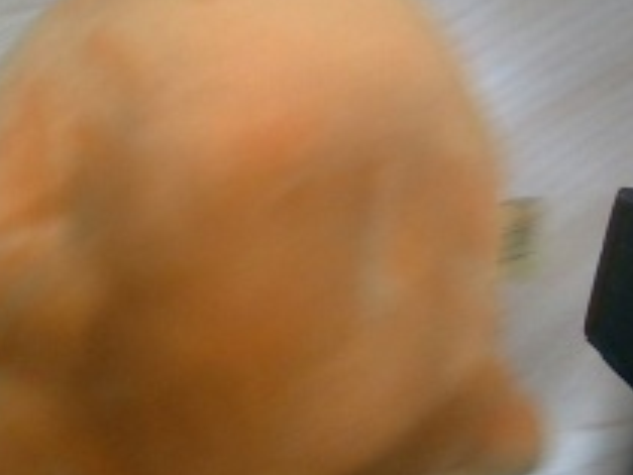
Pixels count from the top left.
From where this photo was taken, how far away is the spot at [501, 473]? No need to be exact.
18 cm.
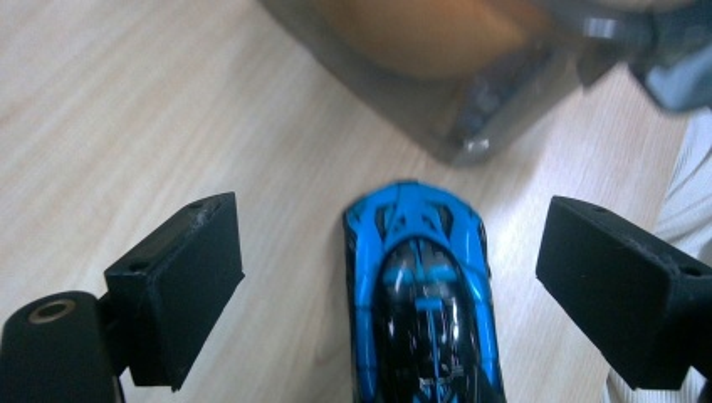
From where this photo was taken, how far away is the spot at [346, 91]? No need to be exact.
22 cm.
